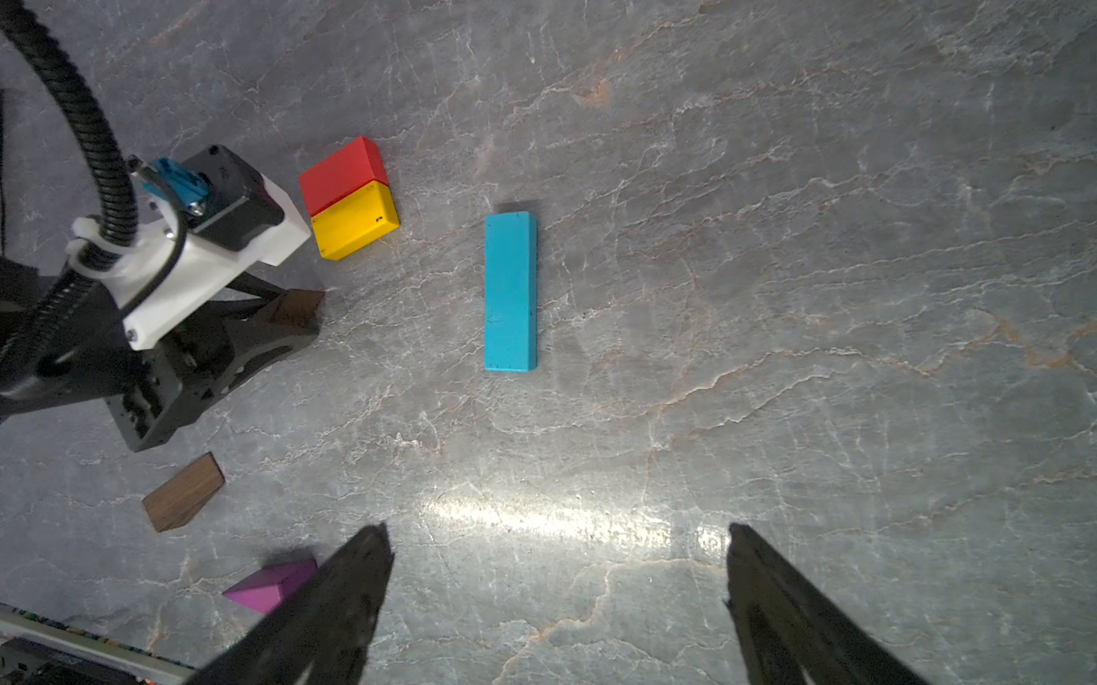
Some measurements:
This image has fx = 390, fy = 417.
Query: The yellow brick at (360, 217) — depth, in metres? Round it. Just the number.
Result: 0.26
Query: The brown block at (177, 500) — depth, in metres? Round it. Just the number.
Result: 0.31
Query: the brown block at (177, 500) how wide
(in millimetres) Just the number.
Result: 33
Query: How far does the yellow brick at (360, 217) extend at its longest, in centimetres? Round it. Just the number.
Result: 6
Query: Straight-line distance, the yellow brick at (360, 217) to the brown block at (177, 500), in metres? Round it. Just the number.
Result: 0.27
